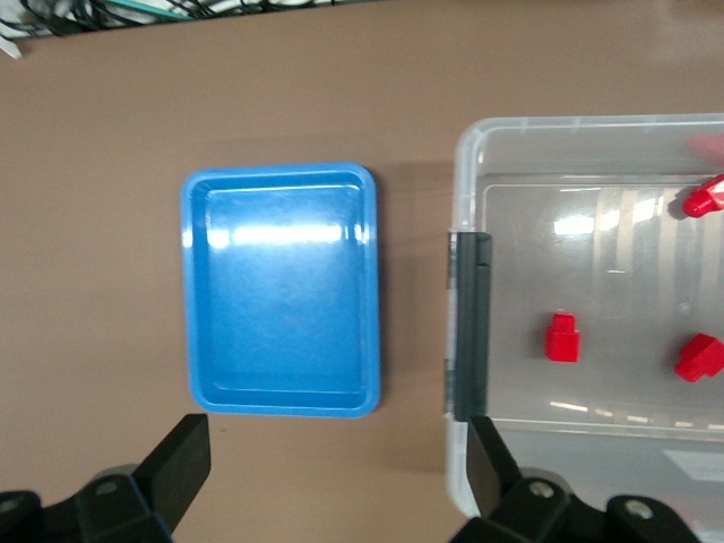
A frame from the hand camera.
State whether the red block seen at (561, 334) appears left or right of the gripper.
right
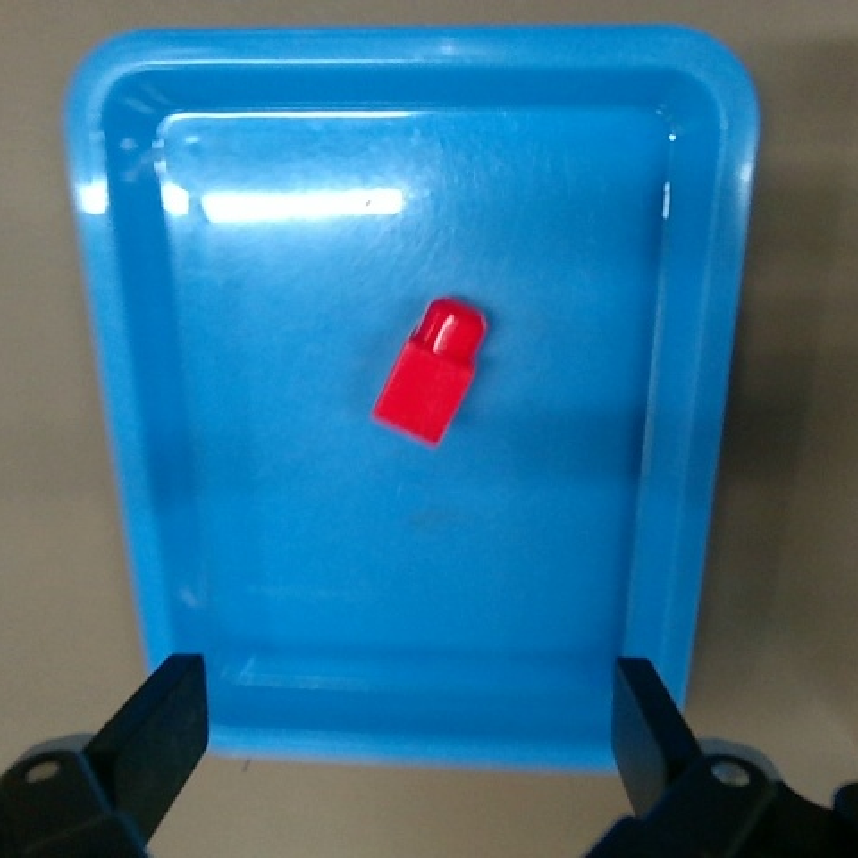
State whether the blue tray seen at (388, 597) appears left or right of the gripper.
left
